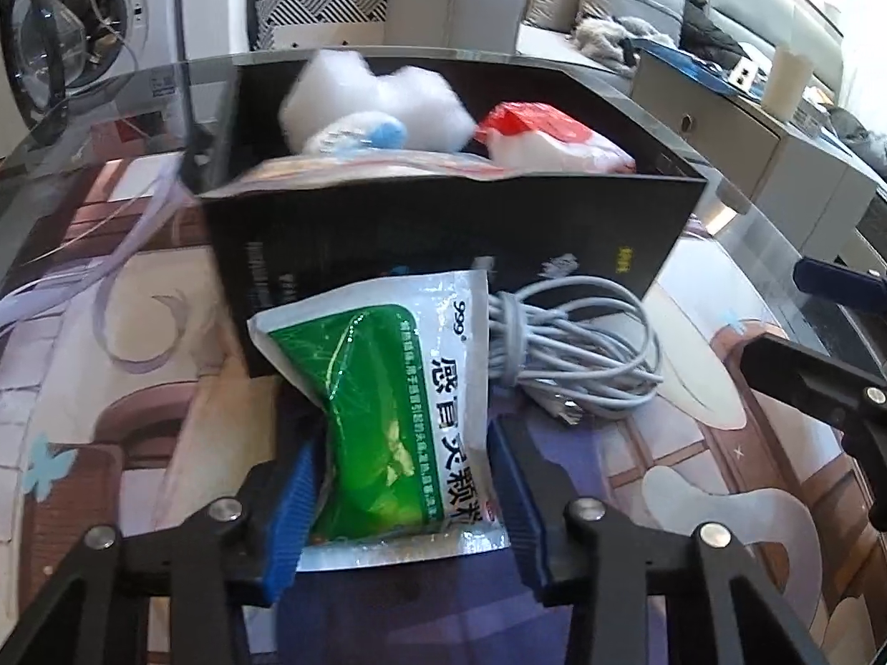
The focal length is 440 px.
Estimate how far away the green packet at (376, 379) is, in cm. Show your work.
Real size ≈ 6.7 cm
Opposite edges: (365, 282), (395, 533)
Size in pixels = √((395 − 365)² + (533 − 282)²) = 253 px
Depth = focal length × real size ÷ size in pixels = 440 × 6.7 ÷ 253 = 11.7 cm
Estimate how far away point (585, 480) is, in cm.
13.3
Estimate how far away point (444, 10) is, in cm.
85.2
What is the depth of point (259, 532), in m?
0.070
